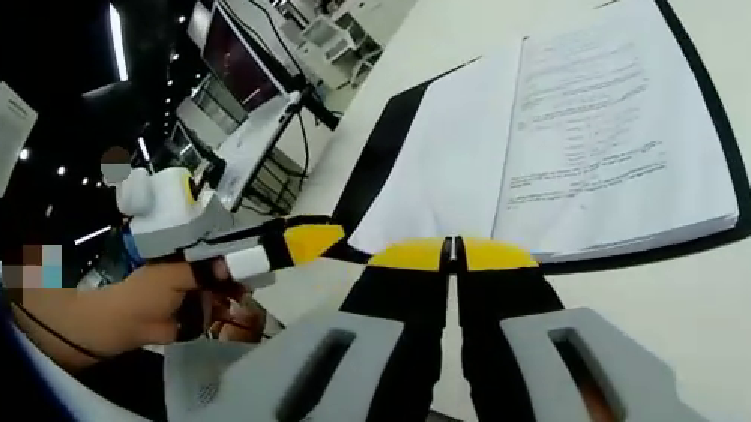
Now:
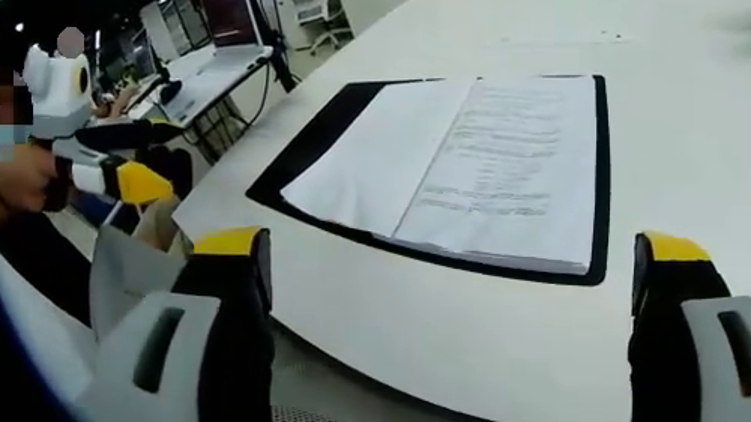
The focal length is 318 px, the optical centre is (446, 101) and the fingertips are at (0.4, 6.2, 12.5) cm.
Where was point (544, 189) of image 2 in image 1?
[652, 135]
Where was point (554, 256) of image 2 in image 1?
[697, 216]
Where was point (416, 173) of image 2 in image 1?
[494, 169]
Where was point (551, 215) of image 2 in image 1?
[674, 163]
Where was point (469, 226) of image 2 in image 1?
[578, 213]
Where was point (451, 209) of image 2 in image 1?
[549, 200]
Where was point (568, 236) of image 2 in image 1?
[705, 183]
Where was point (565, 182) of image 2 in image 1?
[672, 116]
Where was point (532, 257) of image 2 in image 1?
[670, 229]
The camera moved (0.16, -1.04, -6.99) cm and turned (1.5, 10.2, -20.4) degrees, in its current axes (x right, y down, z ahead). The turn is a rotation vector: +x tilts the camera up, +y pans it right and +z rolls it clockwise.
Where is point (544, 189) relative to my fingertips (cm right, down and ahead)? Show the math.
Same point in image 1: (652, 135)
Lens distortion: too large to triangulate
Depth by eye ≈ 28.9 cm
Right of the camera ≈ 9.5 cm
Down from the camera ≈ 8.5 cm
Offset = (right, down, depth) - fingertips = (9.5, 8.5, 28.9) - (0.4, 6.2, 12.5) = (9.1, 2.3, 16.4) cm
If I closed now, would that point be between the fingertips? no
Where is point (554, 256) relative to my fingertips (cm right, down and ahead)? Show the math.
Same point in image 1: (697, 216)
Lens distortion: too large to triangulate
Depth by eye ≈ 22.5 cm
Right of the camera ≈ 8.8 cm
Down from the camera ≈ 12.5 cm
Offset = (right, down, depth) - fingertips = (8.8, 12.5, 22.5) - (0.4, 6.2, 12.5) = (8.4, 6.3, 10.0) cm
If I closed now, would that point be between the fingertips? no
